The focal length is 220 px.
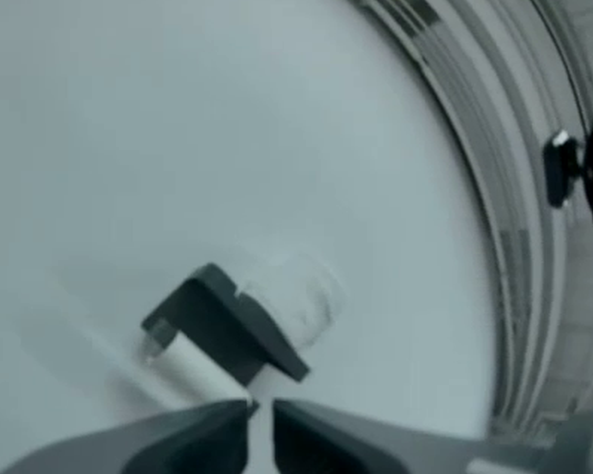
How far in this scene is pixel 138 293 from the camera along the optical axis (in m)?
0.213

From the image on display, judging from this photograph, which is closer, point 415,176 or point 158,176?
point 158,176

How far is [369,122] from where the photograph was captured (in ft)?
1.892

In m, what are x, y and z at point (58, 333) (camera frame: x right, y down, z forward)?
(-0.258, 0.092, 0.147)

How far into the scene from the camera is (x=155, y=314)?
8.45 inches

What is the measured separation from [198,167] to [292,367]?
283 millimetres

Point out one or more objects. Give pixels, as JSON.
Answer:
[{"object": "holder", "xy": [228, 326]}]

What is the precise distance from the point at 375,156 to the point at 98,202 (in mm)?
560

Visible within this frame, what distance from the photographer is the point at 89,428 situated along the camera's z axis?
0.433 ft

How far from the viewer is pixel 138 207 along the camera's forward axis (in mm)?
234

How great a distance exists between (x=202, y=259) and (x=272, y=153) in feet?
0.680

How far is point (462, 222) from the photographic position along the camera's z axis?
0.897 metres

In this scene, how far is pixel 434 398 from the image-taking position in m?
0.577

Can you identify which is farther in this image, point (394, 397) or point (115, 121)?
point (394, 397)

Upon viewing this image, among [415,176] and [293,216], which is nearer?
[293,216]

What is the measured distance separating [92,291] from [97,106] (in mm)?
250

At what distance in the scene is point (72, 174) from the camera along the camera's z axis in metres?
0.193

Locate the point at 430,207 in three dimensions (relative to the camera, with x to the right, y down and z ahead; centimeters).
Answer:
(42.6, -10.7, 69.6)
